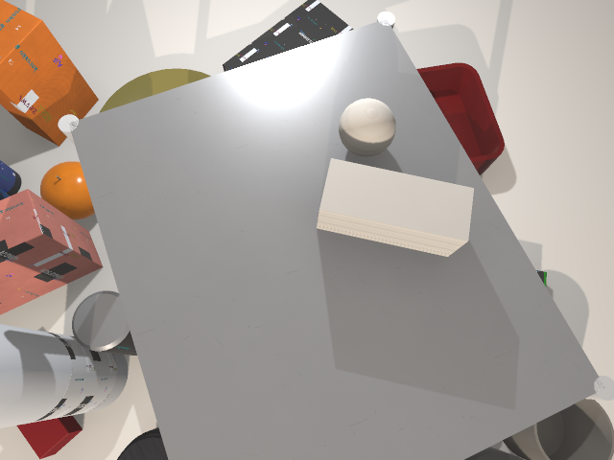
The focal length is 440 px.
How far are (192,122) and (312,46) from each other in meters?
0.12

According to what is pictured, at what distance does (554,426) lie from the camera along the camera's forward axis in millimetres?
570

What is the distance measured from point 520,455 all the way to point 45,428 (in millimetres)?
580

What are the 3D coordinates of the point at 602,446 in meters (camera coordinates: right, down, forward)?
(0.332, 0.244, 0.495)

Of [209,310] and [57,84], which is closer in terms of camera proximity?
[209,310]

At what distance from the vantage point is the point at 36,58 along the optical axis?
0.57 metres

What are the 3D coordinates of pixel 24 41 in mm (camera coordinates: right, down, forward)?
(-348, -232, 542)

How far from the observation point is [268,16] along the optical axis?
0.77 metres

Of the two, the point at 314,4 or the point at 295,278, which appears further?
the point at 314,4

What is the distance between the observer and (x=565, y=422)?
1.863ft

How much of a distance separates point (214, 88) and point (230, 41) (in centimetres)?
46.9

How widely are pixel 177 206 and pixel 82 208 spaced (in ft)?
1.18

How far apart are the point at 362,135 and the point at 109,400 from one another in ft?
1.55

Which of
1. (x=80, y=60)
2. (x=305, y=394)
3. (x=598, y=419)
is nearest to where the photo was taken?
(x=305, y=394)

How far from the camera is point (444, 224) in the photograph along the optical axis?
0.880ft

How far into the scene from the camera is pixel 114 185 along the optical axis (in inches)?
12.24

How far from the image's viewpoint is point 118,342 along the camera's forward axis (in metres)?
0.48

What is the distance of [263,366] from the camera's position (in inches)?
10.85

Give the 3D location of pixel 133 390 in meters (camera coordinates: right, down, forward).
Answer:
(-0.226, 0.210, 0.574)

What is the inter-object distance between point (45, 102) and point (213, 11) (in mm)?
327

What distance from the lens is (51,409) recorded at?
42.0cm

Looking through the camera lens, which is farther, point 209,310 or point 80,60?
point 80,60

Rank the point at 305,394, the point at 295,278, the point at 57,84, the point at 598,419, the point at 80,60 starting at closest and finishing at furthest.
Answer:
the point at 305,394 < the point at 295,278 < the point at 598,419 < the point at 57,84 < the point at 80,60
